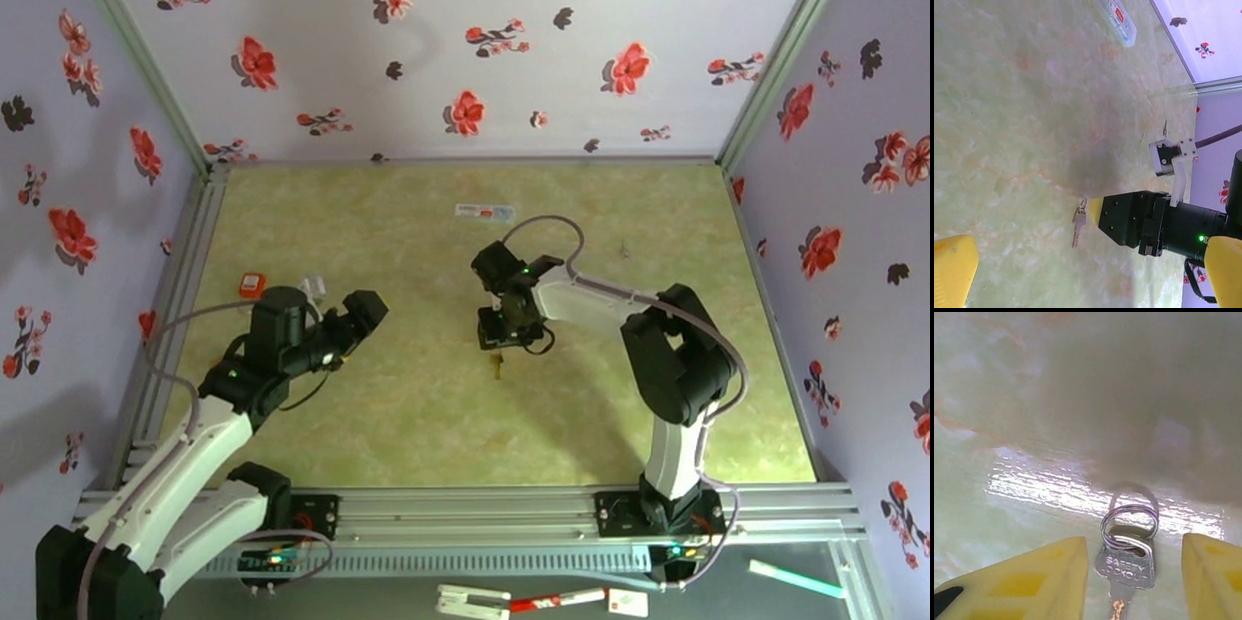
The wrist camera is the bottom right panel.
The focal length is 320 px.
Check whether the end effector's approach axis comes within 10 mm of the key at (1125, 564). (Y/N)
N
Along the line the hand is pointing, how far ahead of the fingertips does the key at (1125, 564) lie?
20 mm
